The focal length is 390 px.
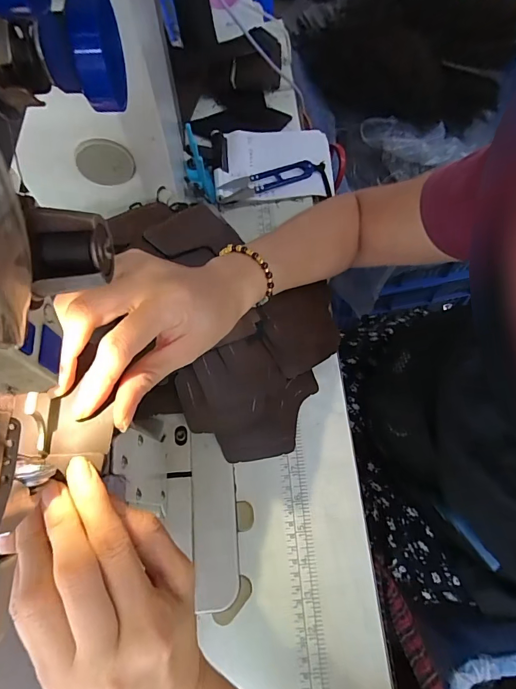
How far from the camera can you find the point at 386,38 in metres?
0.691

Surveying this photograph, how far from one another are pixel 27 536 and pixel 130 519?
0.046 meters

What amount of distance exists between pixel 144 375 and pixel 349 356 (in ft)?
1.261

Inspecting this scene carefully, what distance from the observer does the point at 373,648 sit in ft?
1.025

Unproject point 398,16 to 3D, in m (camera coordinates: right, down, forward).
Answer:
(0.240, -0.558, 0.673)

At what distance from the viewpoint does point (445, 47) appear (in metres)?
0.698

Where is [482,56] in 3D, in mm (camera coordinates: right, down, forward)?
(397, -508, 702)

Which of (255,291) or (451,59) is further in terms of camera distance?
(451,59)

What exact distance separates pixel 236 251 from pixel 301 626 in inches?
12.21

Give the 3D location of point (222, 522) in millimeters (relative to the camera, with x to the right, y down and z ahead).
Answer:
(-32, 162, 359)

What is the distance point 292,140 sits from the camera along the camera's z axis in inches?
19.36

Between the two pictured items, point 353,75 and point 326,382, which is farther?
point 353,75

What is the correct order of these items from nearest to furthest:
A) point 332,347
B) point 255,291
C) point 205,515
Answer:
point 255,291, point 205,515, point 332,347

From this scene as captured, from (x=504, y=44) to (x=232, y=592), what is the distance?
3.038 ft

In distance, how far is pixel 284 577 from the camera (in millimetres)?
341

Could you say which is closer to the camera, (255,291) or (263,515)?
(255,291)

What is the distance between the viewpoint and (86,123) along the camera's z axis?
0.299 m

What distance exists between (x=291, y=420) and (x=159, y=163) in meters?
0.272

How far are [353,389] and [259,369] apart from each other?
0.730ft

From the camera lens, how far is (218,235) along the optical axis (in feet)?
1.148

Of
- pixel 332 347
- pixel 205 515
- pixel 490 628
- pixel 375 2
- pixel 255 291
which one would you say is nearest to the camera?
pixel 255 291

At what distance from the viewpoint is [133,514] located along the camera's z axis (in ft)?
0.656

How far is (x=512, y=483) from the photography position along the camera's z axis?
0.247 metres
